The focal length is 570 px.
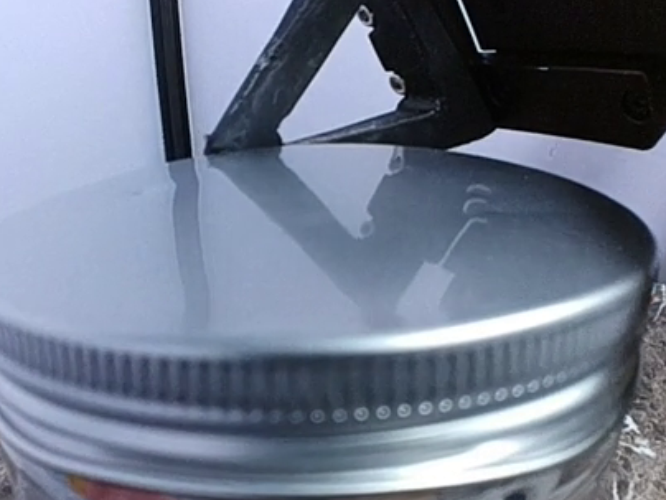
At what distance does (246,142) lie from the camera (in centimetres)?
11.0

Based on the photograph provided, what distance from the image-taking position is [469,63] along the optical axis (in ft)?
0.456

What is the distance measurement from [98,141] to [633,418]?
66.9 cm

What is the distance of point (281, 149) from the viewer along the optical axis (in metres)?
0.109

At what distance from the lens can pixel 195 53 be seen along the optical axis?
0.770m

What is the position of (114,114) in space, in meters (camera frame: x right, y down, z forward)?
(-0.289, -0.186, 0.708)

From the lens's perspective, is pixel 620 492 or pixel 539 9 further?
pixel 620 492

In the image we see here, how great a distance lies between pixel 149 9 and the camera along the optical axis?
28.87 inches

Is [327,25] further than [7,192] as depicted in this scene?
No

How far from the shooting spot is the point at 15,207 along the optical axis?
0.577 m

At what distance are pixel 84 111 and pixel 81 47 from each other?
8.4cm

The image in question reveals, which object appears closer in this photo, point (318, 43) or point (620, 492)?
point (318, 43)

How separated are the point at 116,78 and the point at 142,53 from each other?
65 mm

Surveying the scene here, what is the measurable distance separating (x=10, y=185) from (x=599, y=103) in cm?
62.1

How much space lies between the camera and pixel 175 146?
80.9 centimetres

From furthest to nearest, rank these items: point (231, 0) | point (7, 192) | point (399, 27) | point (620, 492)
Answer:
point (231, 0) → point (7, 192) → point (620, 492) → point (399, 27)

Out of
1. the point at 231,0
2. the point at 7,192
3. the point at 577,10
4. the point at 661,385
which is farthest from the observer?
the point at 231,0

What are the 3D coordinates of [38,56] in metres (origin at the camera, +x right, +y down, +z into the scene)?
(-0.339, -0.234, 0.578)

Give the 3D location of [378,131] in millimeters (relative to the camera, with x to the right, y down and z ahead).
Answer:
(11, -27, 129)

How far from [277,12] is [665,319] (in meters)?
0.577

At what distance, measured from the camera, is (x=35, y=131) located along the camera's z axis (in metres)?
0.592

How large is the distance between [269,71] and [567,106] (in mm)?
69

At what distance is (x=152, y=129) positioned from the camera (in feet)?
2.561
